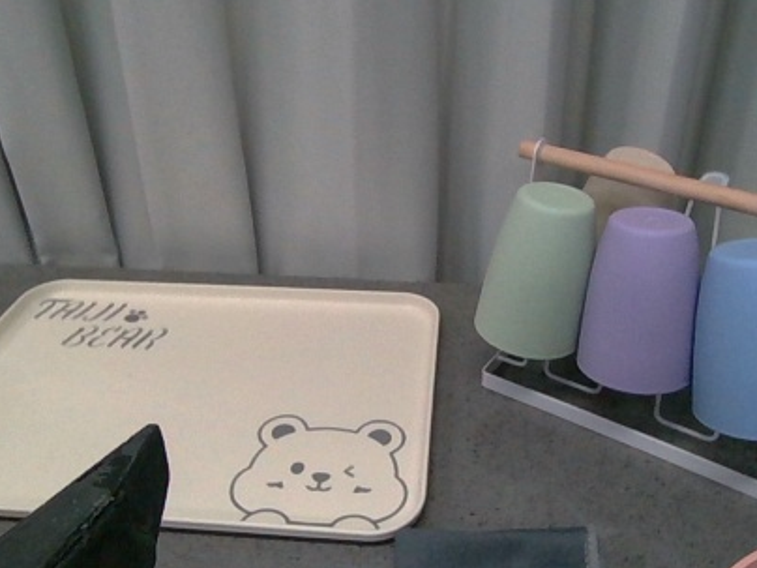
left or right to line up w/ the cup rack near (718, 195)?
right
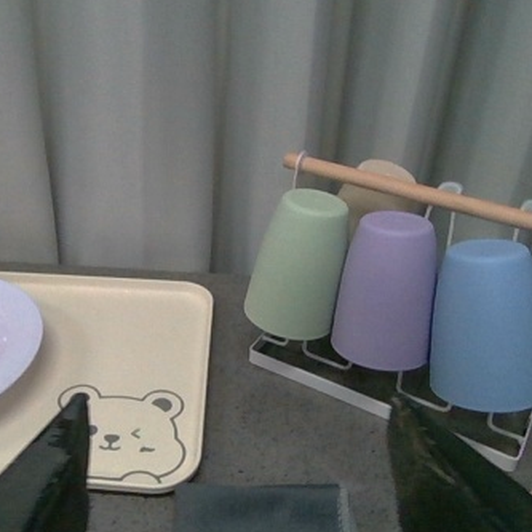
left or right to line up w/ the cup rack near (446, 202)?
right
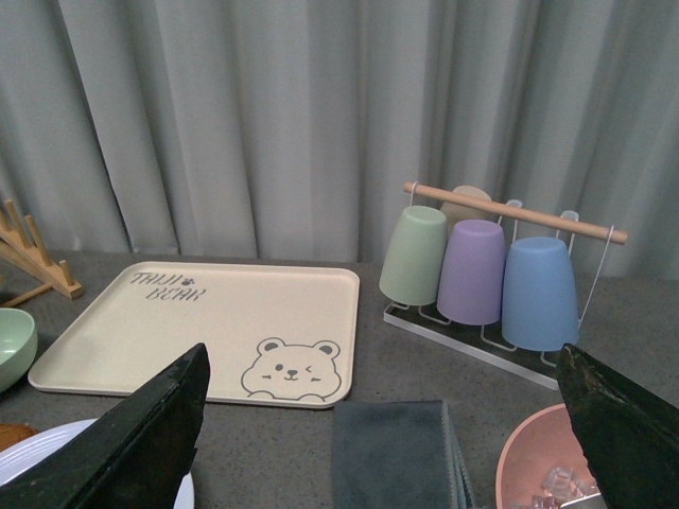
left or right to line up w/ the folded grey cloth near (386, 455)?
right
